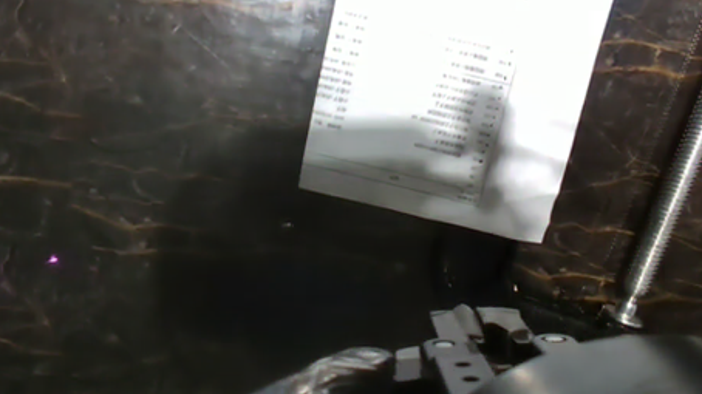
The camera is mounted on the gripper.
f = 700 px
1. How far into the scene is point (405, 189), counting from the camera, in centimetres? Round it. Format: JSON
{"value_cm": 42}
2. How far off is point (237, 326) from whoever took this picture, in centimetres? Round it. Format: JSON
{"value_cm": 44}
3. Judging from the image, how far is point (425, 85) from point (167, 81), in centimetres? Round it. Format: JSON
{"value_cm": 15}
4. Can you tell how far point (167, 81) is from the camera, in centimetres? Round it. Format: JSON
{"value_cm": 40}
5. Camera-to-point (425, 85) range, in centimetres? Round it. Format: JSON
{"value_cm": 41}
